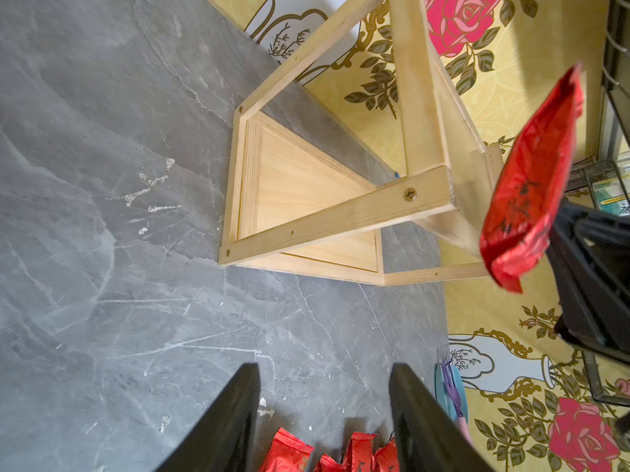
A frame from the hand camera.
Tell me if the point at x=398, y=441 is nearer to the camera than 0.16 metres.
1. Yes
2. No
1
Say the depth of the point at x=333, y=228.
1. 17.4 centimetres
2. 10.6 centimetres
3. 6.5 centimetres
1
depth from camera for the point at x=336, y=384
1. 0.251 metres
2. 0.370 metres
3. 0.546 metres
2
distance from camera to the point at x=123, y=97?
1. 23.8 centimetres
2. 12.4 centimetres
1
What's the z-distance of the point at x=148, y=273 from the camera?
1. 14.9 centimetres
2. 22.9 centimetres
2
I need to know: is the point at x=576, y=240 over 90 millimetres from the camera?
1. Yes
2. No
1
